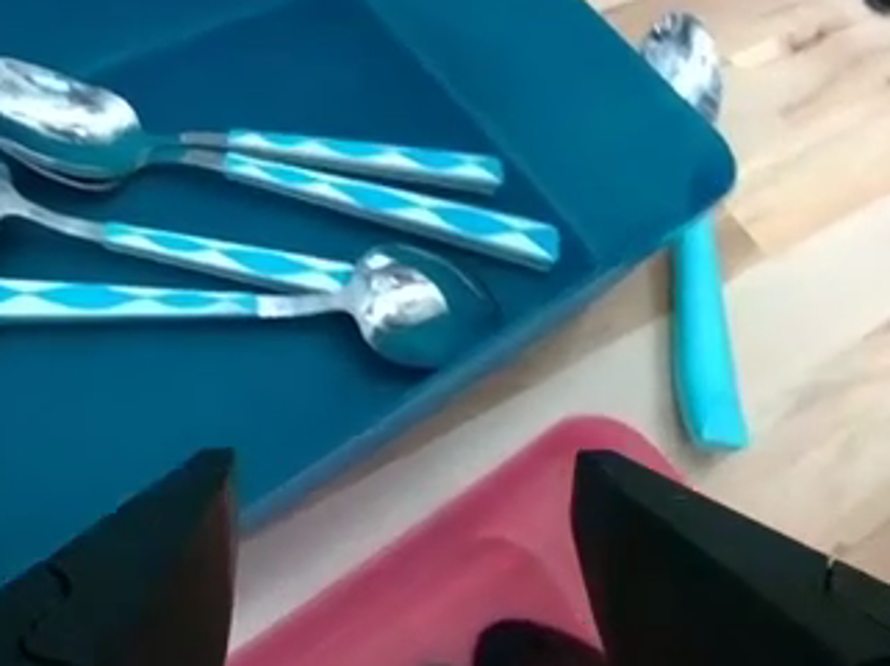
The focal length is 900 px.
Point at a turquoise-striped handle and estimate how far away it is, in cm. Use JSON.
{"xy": [478, 228], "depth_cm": 31.1}
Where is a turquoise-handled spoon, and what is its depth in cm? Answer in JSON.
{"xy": [59, 126], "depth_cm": 28.3}
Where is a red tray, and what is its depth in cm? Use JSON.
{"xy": [478, 570], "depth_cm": 26.7}
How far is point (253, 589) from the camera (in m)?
0.253
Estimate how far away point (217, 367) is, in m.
0.281
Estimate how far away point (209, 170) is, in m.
0.313
